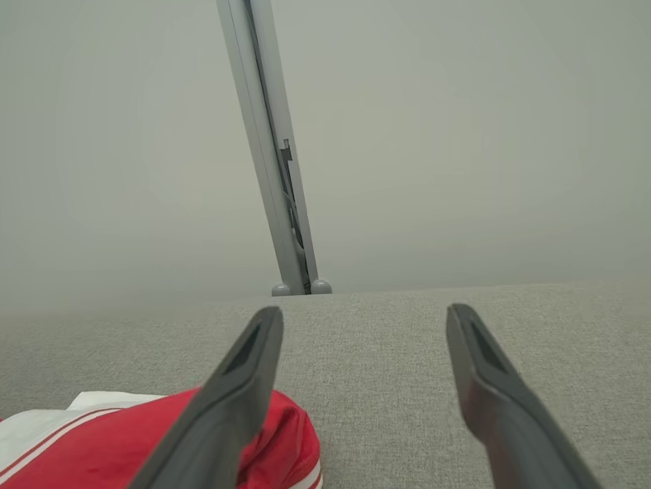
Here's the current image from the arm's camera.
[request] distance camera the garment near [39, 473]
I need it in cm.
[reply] Roughly 20.0cm.
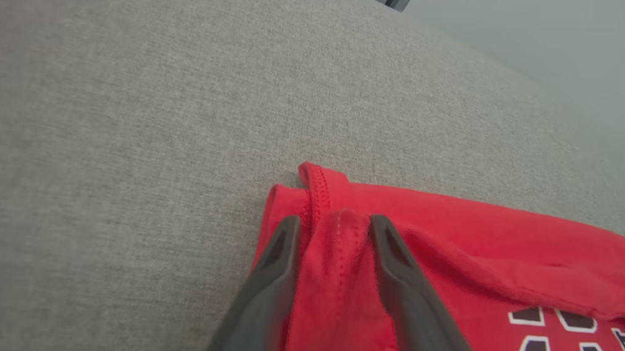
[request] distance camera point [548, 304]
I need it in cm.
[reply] Roughly 14.9cm.
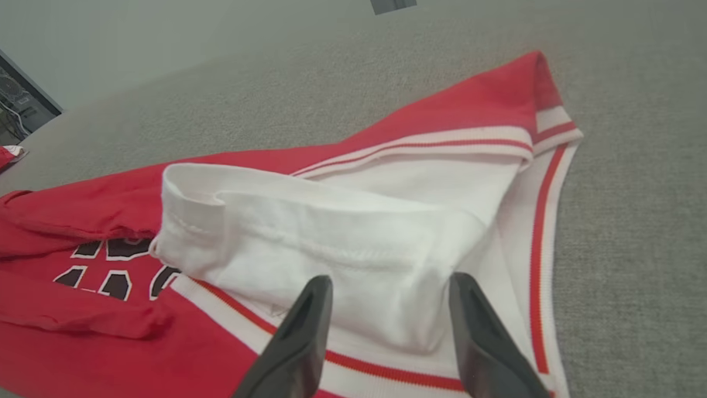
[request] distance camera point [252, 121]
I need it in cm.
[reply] Roughly 28.9cm.
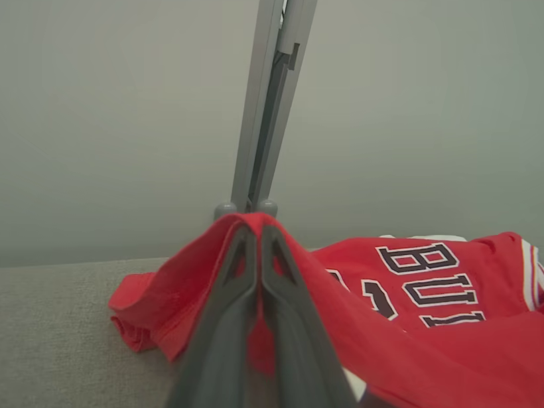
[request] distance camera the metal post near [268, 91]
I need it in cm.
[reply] Roughly 47.3cm.
